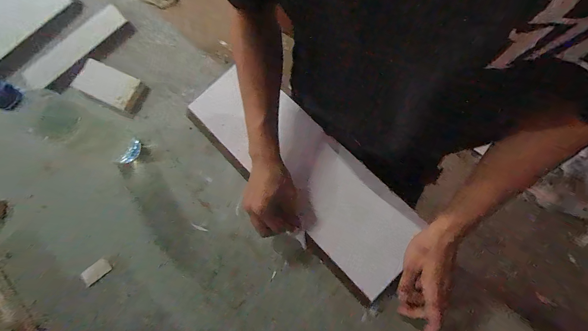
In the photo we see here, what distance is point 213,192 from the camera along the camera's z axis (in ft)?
1.61

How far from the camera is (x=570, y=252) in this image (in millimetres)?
247

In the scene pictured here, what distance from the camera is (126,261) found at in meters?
0.47

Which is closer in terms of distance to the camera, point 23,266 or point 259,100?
point 259,100

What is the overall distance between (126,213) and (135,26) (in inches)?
15.69

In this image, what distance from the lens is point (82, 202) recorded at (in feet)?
1.61

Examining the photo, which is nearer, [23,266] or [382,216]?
[382,216]

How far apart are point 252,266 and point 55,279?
0.33 meters

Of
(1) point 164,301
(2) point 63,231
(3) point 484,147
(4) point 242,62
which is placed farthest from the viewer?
(2) point 63,231

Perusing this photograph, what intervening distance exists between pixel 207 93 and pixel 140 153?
171 mm

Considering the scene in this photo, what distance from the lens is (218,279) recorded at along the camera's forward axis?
452mm

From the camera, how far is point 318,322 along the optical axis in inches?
17.55

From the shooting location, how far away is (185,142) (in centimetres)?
52.5

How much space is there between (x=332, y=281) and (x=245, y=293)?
0.486ft

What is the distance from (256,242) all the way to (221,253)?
6.3cm

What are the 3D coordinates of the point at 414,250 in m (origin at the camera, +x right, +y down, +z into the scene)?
(0.168, 0.118, 0.375)

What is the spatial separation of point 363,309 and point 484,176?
26.4 cm

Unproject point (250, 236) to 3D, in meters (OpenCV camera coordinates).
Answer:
(-0.076, 0.122, 0.465)

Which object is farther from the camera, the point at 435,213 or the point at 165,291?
the point at 165,291

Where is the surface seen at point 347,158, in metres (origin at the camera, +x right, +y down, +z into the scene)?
(0.089, -0.011, 0.445)

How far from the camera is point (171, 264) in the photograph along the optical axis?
460 millimetres

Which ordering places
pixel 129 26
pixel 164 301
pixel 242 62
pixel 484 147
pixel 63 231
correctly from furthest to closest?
pixel 129 26, pixel 63 231, pixel 164 301, pixel 242 62, pixel 484 147

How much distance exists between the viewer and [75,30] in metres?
0.59
